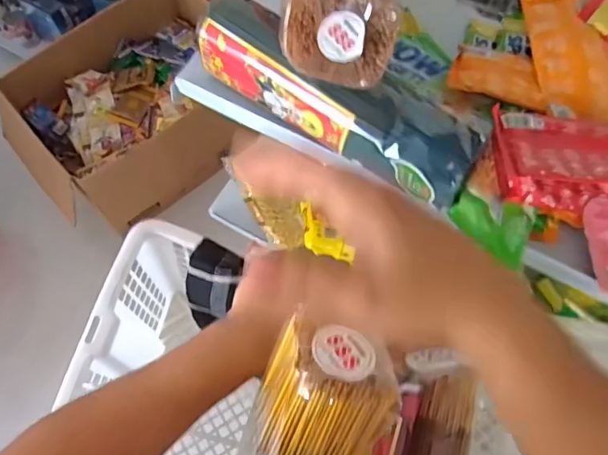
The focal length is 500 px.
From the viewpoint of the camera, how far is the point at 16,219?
1397 millimetres

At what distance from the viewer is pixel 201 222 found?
4.757ft

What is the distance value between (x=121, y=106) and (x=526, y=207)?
3.822 feet

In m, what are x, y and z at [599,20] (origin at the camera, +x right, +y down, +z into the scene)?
(0.324, -0.228, 0.576)

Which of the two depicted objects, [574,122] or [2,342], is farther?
[2,342]

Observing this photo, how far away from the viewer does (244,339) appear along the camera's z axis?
0.386 metres

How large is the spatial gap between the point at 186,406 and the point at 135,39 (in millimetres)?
1297

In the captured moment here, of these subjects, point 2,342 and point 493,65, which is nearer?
point 493,65

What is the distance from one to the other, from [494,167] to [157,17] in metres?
1.214

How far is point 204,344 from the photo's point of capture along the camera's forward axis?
377mm

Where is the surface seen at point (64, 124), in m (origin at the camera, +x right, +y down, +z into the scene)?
(-0.642, -0.276, 1.306)

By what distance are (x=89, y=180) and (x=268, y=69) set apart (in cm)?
81.3

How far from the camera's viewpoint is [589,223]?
51.7 cm

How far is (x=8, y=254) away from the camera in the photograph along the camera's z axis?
4.607 ft

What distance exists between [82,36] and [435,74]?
111.3 centimetres

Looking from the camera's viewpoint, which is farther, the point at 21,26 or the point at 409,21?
the point at 21,26

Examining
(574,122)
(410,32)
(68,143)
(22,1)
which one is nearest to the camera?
(574,122)

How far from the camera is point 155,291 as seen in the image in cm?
53.7

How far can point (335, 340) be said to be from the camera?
31.6 cm

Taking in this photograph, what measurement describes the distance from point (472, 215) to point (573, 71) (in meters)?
0.210

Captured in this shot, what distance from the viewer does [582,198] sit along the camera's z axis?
1.694 feet

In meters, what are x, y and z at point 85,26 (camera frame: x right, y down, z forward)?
(-0.589, -0.542, 1.323)

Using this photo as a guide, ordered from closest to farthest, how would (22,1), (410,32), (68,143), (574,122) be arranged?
(574,122), (410,32), (68,143), (22,1)
